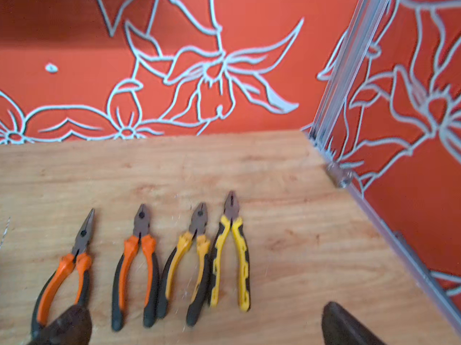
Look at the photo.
For alignment with the yellow-handled pliers at x=231, y=220, the direction of travel is right.
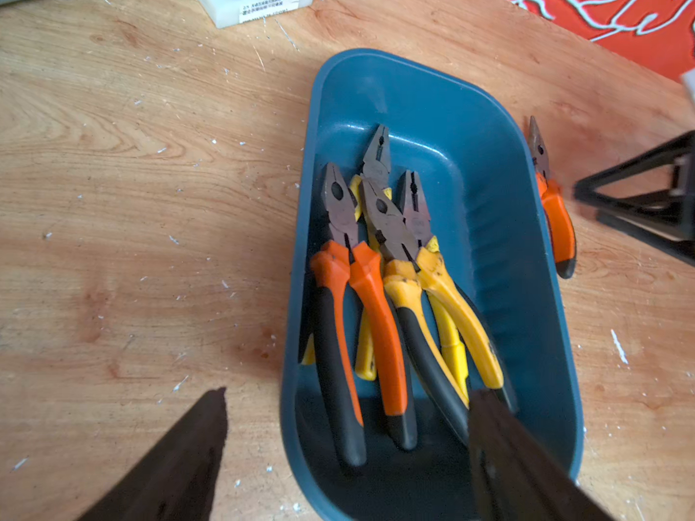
For alignment with the orange pliers at x=557, y=216, the direction of travel is right.
